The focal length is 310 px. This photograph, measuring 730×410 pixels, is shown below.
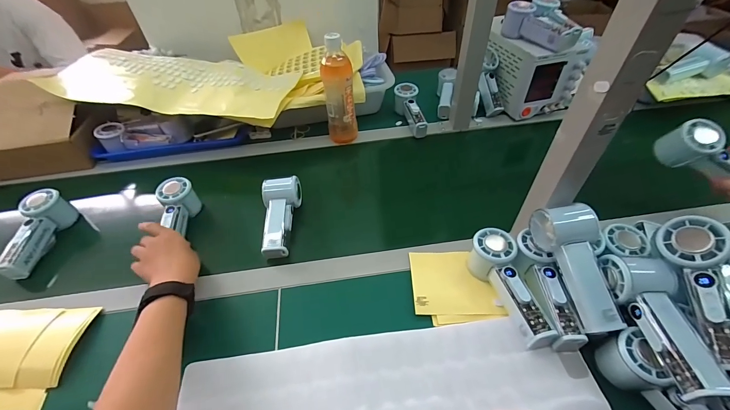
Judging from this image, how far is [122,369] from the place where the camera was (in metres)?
0.296

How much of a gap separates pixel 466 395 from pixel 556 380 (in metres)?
0.104

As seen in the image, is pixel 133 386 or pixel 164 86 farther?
pixel 164 86

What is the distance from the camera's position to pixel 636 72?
290mm

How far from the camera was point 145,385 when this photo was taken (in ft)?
0.949

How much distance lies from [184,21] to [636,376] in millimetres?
1074

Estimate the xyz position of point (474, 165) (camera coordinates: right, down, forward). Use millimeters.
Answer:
(293, -107, 843)

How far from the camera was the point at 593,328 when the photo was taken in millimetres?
353

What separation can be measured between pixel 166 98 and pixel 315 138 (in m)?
0.318

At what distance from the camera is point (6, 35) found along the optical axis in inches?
36.52

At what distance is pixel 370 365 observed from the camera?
0.373 meters

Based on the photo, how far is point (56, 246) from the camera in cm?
55.0

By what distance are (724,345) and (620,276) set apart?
0.098m

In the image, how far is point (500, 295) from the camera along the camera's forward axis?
42.1 centimetres

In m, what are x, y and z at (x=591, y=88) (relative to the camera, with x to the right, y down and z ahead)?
(0.230, -0.119, 0.319)

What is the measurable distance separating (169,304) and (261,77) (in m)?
0.559

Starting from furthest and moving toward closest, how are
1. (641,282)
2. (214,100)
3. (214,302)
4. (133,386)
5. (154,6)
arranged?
(154,6) > (214,100) > (214,302) > (641,282) > (133,386)

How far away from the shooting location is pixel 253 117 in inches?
24.09

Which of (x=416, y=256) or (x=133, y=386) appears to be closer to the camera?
(x=133, y=386)

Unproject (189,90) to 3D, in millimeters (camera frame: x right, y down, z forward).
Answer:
(-383, -250, 687)

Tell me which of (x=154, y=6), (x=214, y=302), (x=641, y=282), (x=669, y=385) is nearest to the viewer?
(x=669, y=385)

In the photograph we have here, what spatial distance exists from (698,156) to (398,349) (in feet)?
1.738
